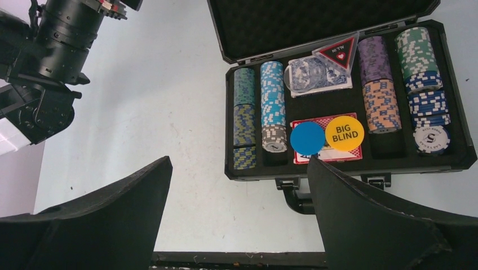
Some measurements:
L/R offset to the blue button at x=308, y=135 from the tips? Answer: Right 0.099 meters.
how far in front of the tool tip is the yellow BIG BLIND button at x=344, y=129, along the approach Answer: 0.134 meters.
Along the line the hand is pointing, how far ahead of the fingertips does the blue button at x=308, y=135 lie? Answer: 0.141 meters.
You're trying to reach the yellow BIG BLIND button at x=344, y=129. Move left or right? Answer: Right.
